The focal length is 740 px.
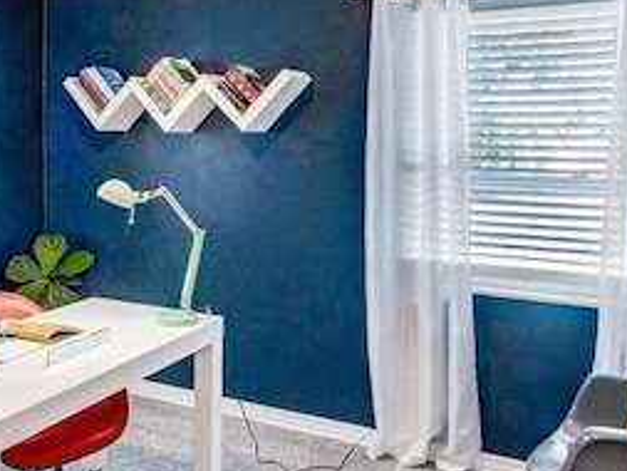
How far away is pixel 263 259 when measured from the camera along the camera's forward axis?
380 centimetres

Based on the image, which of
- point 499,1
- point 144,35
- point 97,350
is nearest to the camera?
point 97,350

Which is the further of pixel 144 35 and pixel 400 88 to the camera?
pixel 144 35

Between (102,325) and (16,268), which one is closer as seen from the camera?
(102,325)

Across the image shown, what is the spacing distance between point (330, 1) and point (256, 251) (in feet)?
4.24

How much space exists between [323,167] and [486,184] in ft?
2.44

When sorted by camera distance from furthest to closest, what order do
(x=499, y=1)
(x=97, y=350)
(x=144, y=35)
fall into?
(x=144, y=35) → (x=499, y=1) → (x=97, y=350)

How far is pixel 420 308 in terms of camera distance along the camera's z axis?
10.9ft

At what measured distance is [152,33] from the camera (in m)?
3.86

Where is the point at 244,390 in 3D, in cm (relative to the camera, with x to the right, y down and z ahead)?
(-38, 78, 392)

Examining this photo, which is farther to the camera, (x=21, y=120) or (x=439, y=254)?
(x=21, y=120)

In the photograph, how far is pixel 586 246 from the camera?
3258 mm

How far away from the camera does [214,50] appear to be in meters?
3.75

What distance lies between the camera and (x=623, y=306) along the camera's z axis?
9.86 feet

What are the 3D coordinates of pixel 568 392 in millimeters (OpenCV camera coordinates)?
(998, 613, 3348)

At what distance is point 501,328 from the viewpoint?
11.2 feet

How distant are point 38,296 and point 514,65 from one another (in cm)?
263

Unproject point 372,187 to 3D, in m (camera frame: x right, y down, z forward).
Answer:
(0.24, -0.22, 3.33)

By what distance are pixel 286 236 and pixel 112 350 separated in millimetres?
1471

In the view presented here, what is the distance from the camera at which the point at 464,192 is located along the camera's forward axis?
3233mm

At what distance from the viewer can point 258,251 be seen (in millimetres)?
3809

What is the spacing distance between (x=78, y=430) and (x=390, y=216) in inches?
61.6

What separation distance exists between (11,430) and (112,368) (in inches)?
17.9
